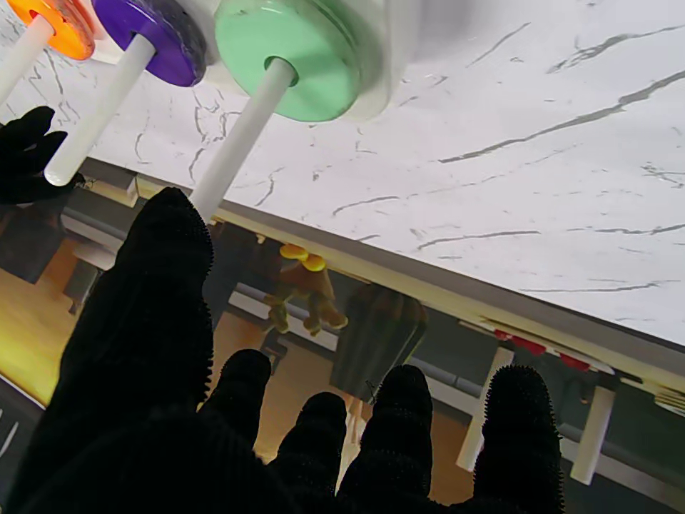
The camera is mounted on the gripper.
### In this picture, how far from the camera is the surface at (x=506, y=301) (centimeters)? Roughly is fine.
approx. 63 cm

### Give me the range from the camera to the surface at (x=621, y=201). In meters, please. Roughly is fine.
approx. 0.22 m

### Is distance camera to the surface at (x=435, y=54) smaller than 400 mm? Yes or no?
yes

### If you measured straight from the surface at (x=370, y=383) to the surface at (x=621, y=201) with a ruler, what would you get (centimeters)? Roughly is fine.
approx. 49 cm

